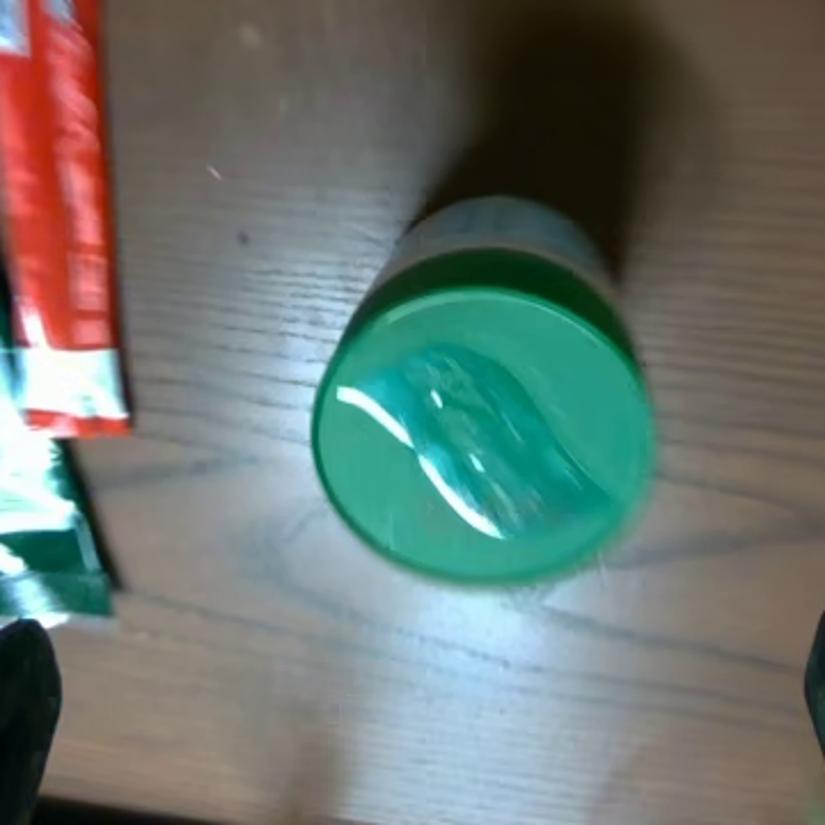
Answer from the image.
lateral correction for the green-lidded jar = Right
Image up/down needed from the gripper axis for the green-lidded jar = Up
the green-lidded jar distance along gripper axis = 0.051 m
